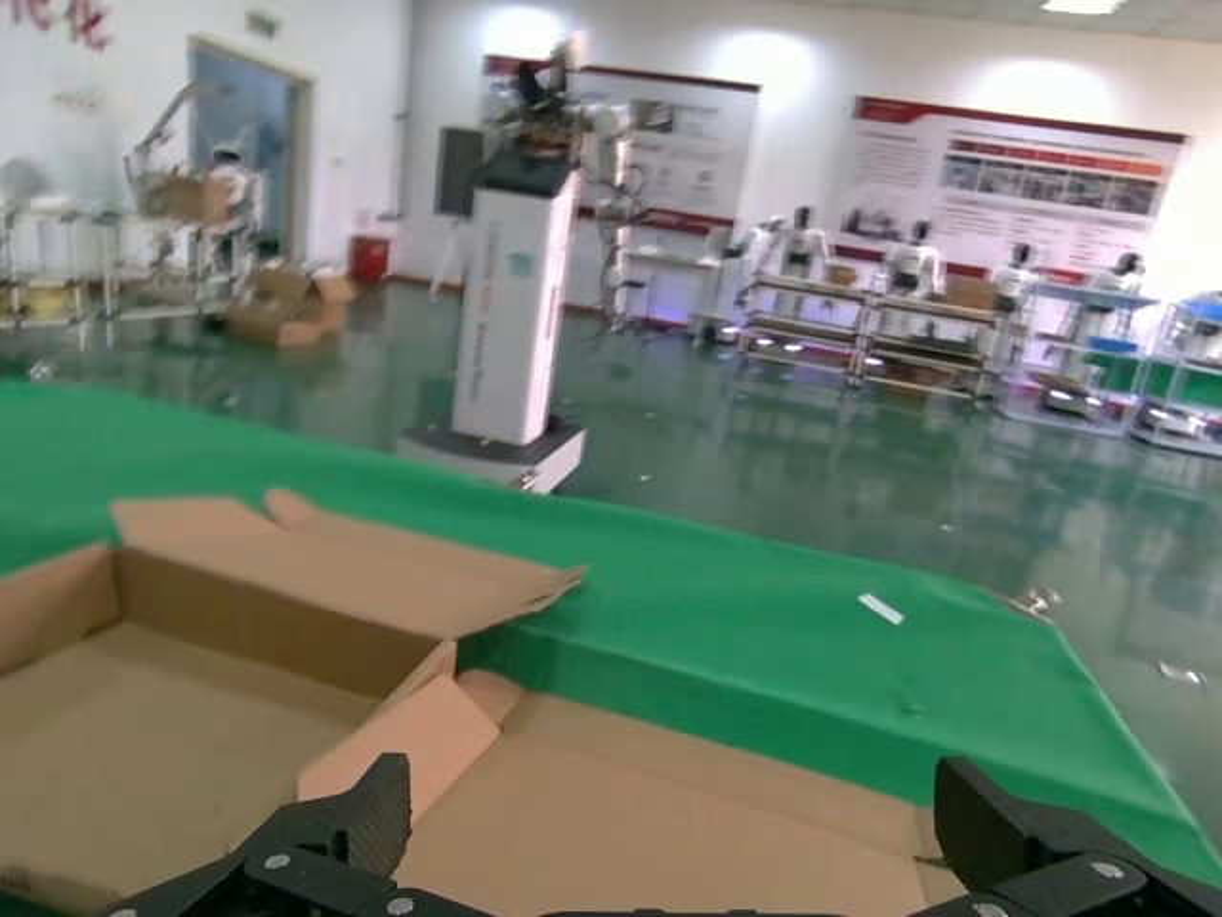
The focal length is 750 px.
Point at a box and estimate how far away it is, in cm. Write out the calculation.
Position in the image: (294, 306)
Edge pixels: (249, 300), (343, 317)
Apparent size = √((343 − 249)² + (317 − 300)²) = 96 px
Real size ≈ 62.1 cm
Depth = focal length × real size ÷ apparent size = 750 × 62.1 ÷ 96 = 485.2 cm
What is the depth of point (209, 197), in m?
4.313
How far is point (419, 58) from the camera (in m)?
6.547
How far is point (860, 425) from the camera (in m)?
4.854
